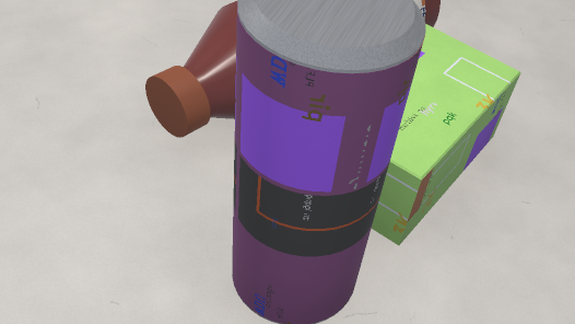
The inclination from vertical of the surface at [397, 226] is 0 deg.
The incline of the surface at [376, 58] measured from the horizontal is 45 deg.
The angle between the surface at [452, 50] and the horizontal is 0 deg.
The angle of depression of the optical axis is 45 deg.
